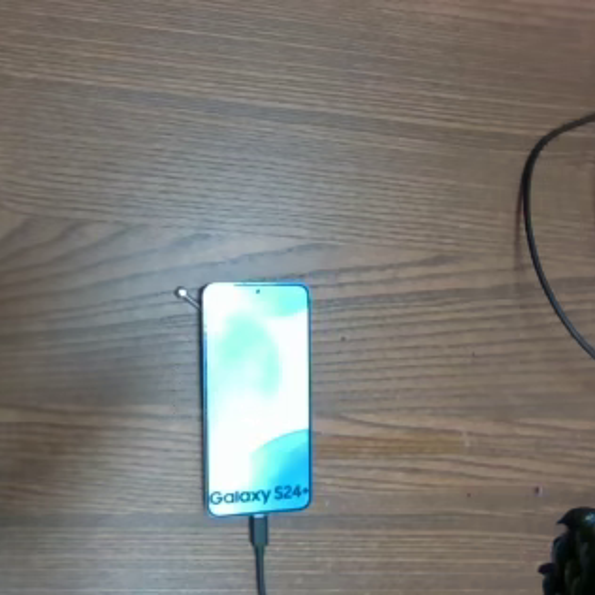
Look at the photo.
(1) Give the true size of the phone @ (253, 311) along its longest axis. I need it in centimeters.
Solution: Around 15.6 cm
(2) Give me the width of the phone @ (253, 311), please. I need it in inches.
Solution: Around 2.9 in
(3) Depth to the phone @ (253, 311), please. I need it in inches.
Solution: Around 16.2 in
